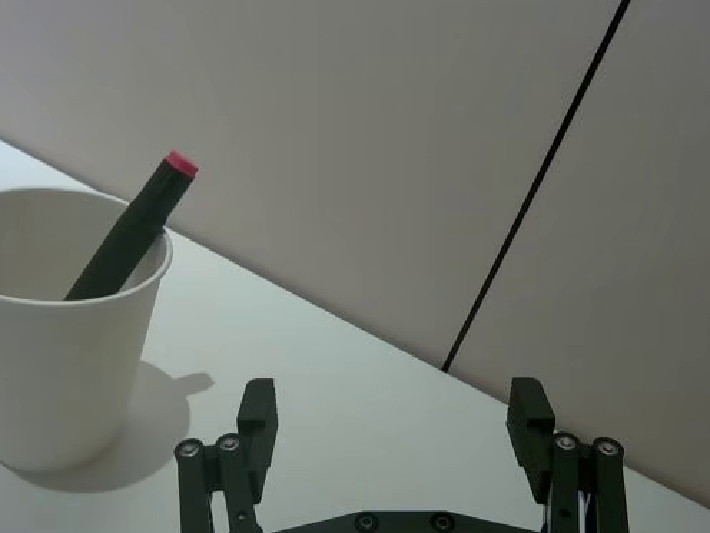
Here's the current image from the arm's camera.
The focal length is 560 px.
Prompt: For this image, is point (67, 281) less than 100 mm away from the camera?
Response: no

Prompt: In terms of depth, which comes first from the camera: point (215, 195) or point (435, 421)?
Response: point (435, 421)

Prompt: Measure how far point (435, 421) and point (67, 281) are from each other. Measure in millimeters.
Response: 232

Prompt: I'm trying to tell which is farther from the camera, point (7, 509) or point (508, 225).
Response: point (508, 225)

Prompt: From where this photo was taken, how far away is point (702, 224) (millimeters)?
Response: 313

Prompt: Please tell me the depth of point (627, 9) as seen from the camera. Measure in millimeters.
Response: 286

